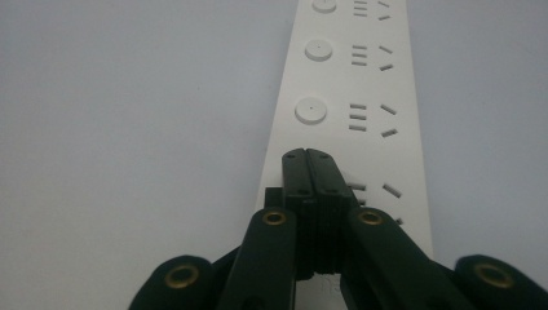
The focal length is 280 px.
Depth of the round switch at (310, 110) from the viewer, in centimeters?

I'd estimate 12.7 cm.

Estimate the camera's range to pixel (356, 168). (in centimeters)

10.6 cm.

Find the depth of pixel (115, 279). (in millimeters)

Estimated at 128 mm.

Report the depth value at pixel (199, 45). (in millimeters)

Somewhere near 211 mm.

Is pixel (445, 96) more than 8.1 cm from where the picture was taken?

Yep

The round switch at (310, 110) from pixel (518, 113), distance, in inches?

Around 5.9 in, point to point.

